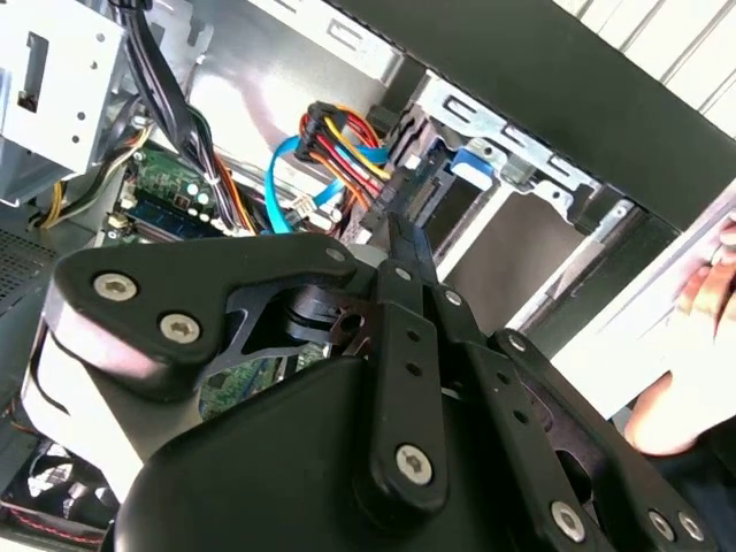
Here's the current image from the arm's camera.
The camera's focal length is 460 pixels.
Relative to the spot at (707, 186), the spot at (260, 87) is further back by 14.9 cm.
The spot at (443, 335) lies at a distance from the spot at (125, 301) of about 7.0 cm.
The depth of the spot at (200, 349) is 7.0 cm.
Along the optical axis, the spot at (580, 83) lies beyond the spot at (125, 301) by 8.4 cm.
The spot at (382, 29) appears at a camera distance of 14.8 cm.
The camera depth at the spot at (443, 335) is 11.1 cm.
